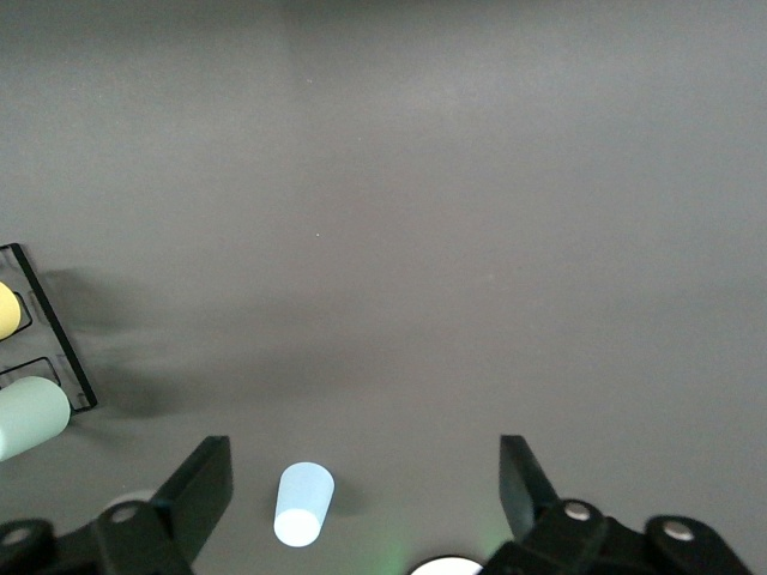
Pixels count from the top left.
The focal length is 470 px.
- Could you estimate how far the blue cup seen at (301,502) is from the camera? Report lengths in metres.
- roughly 0.571m
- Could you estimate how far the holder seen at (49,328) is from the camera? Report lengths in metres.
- roughly 0.583m
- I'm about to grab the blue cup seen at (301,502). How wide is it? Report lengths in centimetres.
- roughly 6.6cm
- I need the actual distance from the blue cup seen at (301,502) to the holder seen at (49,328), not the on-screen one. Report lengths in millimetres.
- roughly 387mm
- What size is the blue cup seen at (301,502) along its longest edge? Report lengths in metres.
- roughly 0.107m
